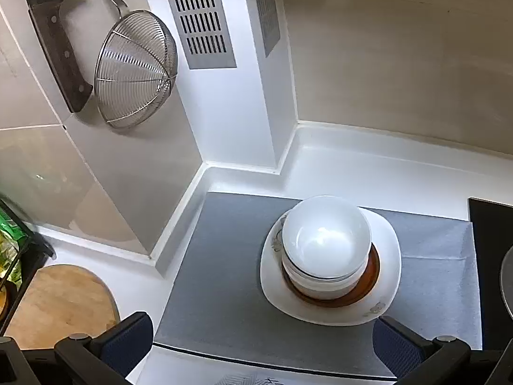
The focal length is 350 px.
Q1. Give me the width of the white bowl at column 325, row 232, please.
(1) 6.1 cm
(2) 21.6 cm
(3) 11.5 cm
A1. 3

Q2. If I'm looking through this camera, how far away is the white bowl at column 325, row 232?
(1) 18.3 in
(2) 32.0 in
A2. 1

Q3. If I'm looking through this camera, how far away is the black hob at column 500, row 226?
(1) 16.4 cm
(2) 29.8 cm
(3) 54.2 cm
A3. 3

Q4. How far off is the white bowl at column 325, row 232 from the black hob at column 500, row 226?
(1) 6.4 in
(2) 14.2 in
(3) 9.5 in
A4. 2

